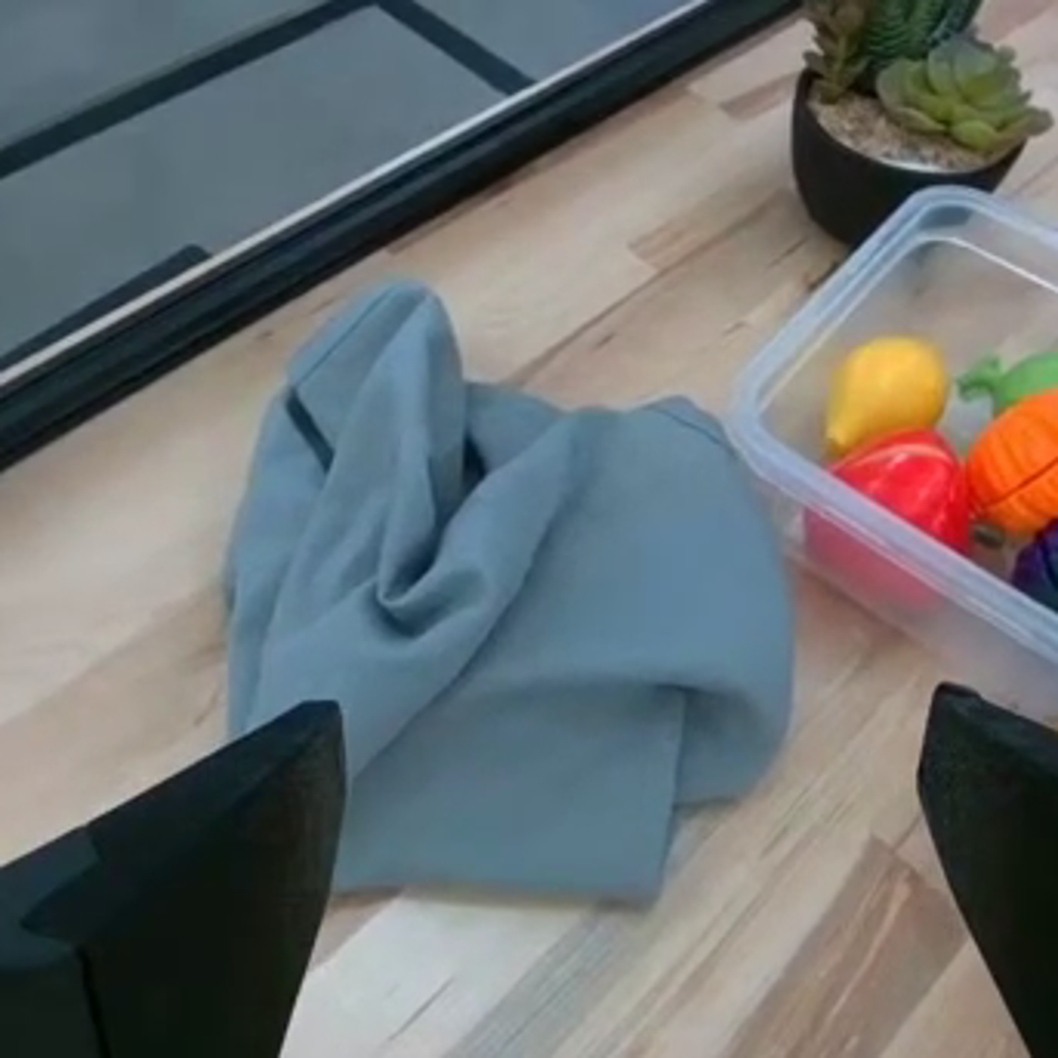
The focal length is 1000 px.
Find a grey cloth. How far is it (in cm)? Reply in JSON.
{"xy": [495, 618], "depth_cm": 28.8}
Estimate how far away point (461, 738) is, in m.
0.294
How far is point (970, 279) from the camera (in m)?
0.405
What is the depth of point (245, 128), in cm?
179.1
